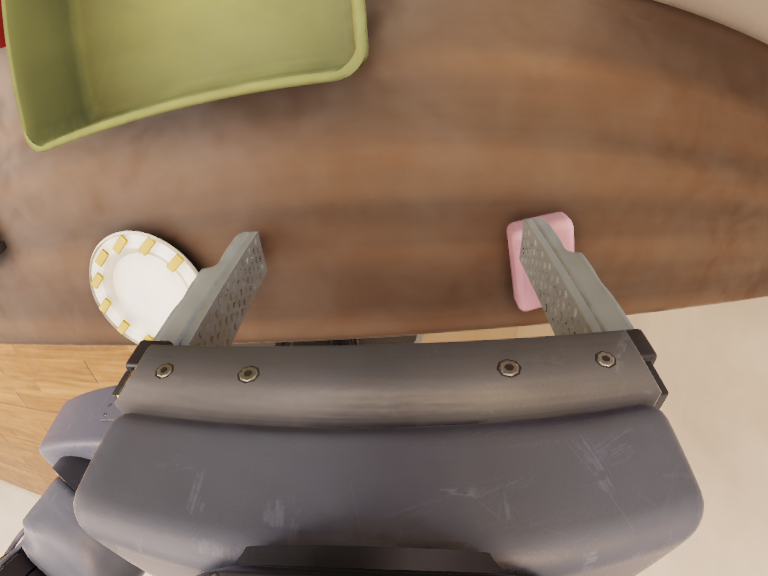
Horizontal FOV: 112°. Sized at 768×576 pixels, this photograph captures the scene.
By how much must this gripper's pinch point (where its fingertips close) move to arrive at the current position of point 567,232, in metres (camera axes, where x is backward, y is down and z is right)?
(0.005, -0.006, 0.077)

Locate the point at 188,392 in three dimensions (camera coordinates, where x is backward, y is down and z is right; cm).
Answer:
(-7.0, 2.1, -3.9)

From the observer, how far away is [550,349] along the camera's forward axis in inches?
2.89

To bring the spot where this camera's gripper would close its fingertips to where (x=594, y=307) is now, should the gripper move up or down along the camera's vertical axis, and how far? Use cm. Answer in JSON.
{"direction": "down", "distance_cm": 2.4}

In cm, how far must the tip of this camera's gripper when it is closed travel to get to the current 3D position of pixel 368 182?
2.7

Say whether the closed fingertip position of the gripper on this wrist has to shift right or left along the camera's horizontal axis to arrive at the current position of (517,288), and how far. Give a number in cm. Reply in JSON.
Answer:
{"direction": "right", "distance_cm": 6.0}

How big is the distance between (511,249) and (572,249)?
0.03m

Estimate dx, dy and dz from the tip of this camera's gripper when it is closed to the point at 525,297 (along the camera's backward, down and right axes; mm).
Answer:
(-14, 23, 64)

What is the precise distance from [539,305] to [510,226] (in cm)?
4.2

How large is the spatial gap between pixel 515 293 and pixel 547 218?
41 mm

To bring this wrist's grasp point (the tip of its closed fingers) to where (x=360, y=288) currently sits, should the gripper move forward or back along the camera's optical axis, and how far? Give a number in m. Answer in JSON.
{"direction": "forward", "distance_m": 0.026}

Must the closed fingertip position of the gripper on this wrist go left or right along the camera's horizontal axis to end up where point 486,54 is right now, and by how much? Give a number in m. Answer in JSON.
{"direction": "right", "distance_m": 0.037}

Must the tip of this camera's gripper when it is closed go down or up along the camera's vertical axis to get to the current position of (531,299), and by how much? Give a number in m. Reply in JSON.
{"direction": "down", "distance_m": 0.024}

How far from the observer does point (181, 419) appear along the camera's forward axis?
65 mm

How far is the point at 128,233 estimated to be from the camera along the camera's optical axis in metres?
0.16

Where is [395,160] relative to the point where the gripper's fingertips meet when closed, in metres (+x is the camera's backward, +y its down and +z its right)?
(0.008, -0.033, 0.002)

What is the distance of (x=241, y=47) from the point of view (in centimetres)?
12.4

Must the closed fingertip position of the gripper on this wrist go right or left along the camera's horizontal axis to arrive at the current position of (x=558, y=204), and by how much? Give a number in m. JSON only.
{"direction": "right", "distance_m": 0.077}

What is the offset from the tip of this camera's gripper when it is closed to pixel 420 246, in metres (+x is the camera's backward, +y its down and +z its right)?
(-0.014, 0.000, 0.014)

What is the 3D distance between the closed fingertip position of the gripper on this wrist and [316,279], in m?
0.04
